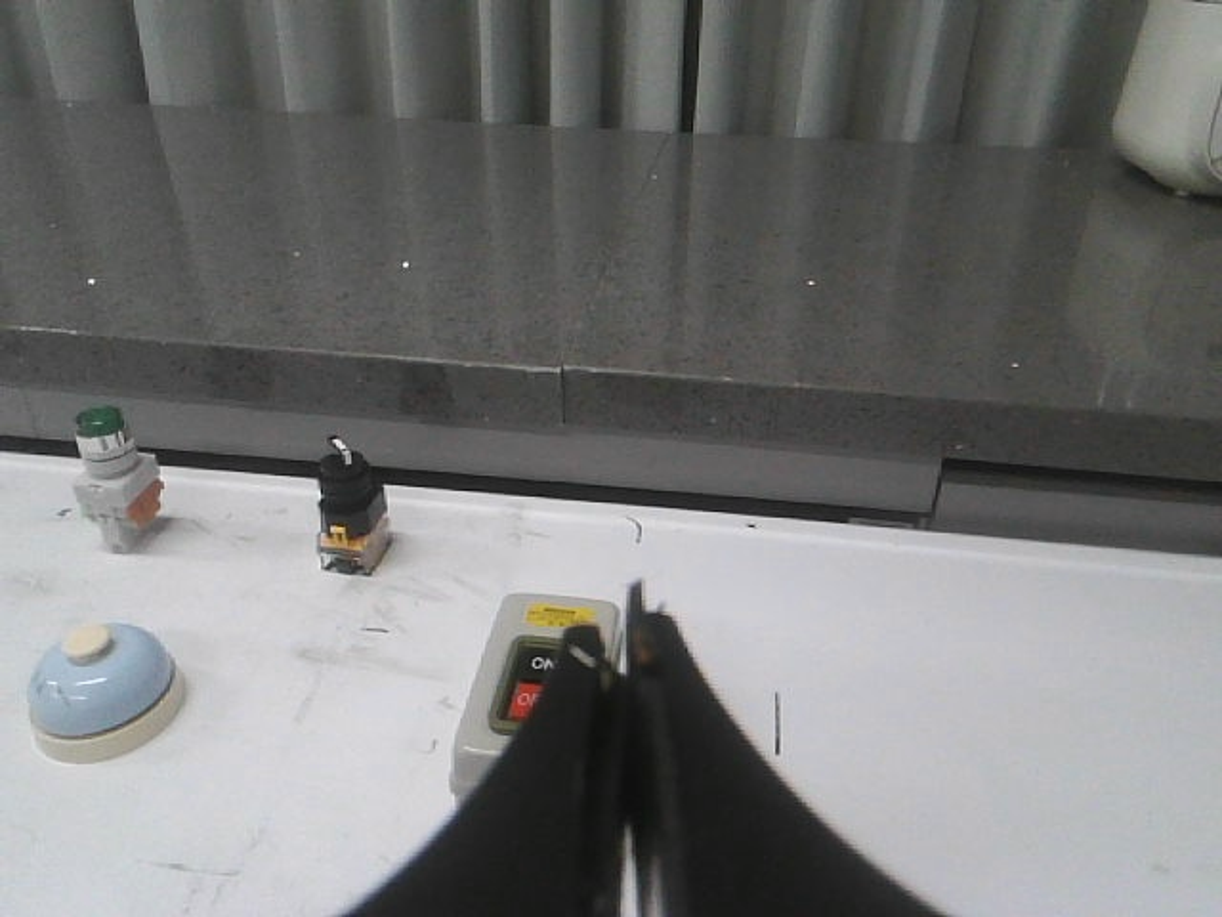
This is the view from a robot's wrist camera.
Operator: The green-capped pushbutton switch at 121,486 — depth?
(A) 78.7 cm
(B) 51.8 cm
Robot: (B) 51.8 cm
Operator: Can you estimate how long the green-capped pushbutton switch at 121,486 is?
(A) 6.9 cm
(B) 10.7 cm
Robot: (A) 6.9 cm
